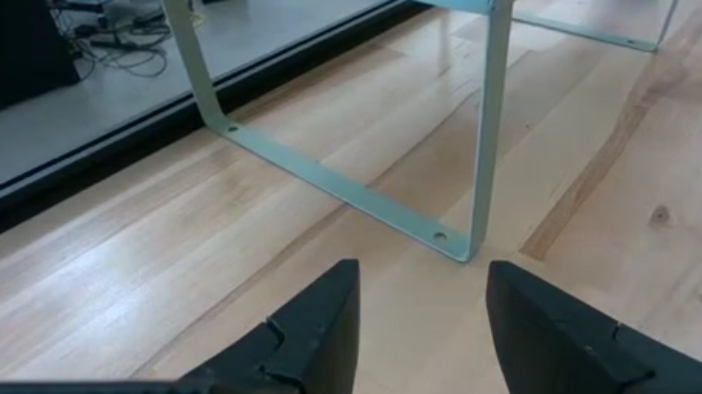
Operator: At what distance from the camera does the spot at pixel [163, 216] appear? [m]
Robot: about 0.282 m
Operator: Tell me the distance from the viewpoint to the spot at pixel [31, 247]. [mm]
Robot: about 270 mm
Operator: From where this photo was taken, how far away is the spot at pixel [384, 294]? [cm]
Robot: about 22.9 cm
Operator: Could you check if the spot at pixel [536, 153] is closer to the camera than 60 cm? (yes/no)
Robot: yes
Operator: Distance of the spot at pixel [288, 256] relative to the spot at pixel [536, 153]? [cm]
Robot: about 16.5 cm
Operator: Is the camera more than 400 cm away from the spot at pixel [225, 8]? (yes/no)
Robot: no
